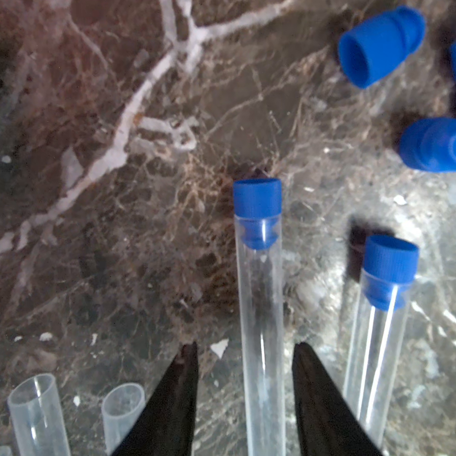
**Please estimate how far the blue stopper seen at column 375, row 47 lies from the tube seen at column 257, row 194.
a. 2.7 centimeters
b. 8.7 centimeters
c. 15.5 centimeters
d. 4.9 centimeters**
d

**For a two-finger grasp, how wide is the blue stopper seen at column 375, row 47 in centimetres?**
1.4 centimeters.

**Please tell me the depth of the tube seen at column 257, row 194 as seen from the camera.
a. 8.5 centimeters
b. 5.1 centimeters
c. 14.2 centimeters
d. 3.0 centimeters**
a

